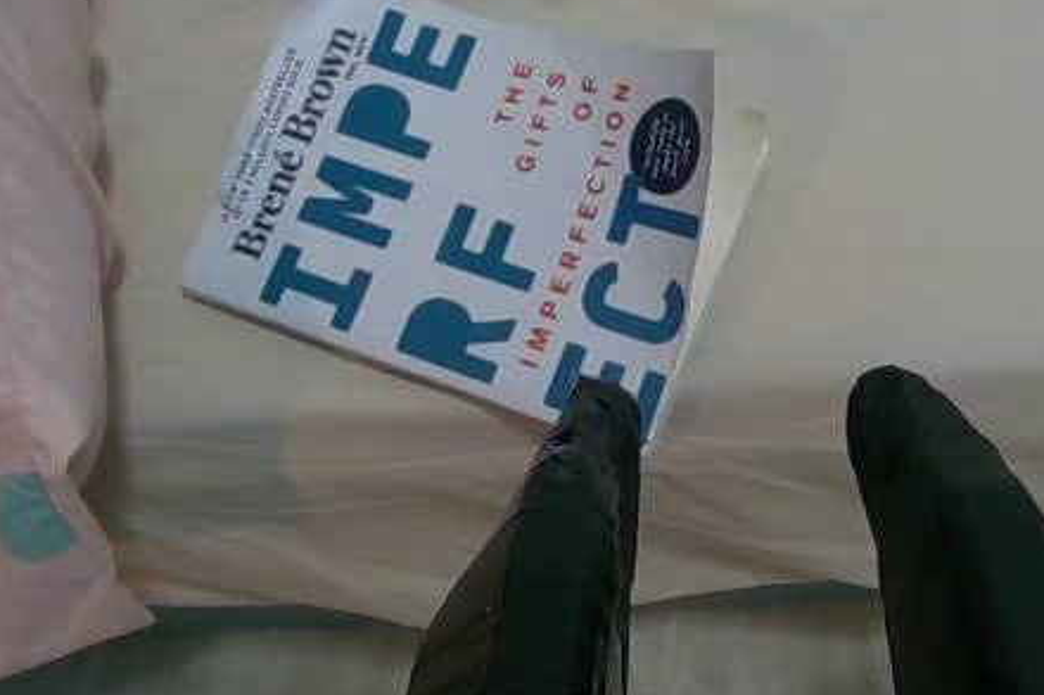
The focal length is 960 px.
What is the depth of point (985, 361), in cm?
37.3
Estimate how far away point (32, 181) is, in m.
0.32
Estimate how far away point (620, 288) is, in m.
0.36
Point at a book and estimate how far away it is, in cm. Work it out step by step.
Location: (461, 202)
Opposite edges: (250, 103), (714, 269)
Size in pixels = √((714 - 250)² + (269 - 103)²) = 493 px
Real size ≈ 20.4 cm
Depth = focal length · real size / size in pixels = 960 · 20.4 / 493 = 39.7 cm
